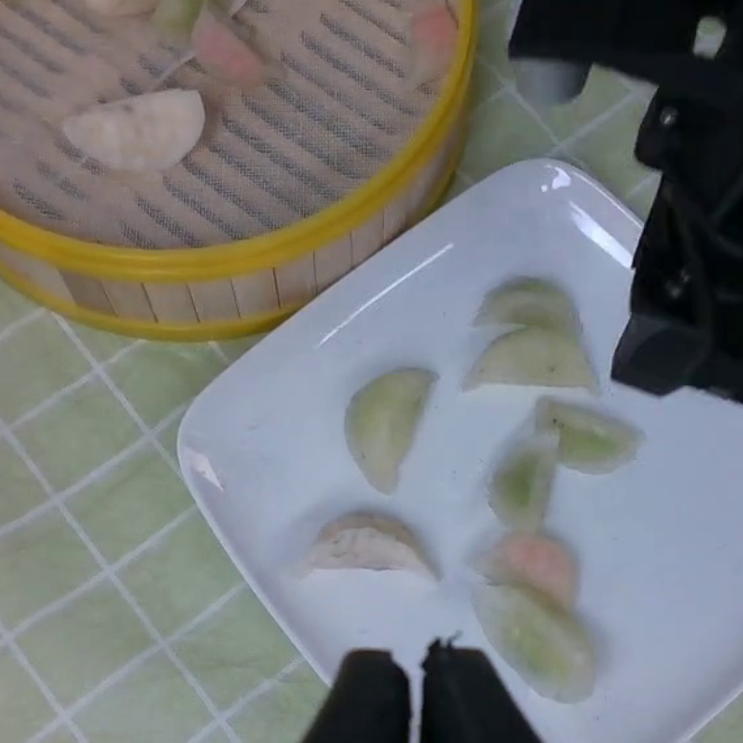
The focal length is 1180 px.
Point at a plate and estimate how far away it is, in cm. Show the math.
Location: (727, 529)
Edges: (334, 285), (728, 701)
Apparent size = √((728 − 334)² + (701 − 285)²) = 573 px
True size ≈ 23.6 cm
Depth = focal length × true size / apparent size = 1180 × 23.6 / 573 = 48.6 cm
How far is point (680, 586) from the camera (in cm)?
48.7
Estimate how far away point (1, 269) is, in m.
0.508
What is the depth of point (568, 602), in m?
0.480
